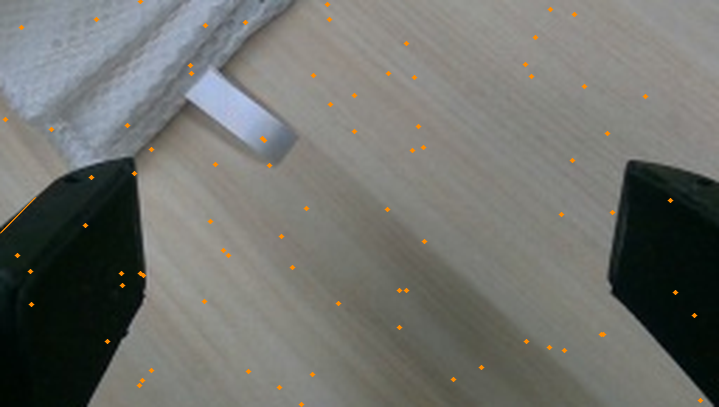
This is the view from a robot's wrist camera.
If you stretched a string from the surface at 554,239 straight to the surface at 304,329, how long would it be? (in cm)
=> Around 7 cm, point to point.
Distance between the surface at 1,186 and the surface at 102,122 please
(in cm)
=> About 4 cm.
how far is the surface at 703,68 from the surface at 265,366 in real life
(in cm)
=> 14 cm
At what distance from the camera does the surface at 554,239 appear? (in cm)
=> It's about 16 cm away.
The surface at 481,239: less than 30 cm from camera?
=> yep
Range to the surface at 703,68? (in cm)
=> Approximately 16 cm.
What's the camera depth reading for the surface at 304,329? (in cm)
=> It's 16 cm away.
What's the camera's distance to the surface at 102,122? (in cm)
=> 17 cm, roughly.
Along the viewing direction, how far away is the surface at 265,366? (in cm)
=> I'd say 16 cm.
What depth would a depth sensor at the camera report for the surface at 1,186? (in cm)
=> I'd say 17 cm.
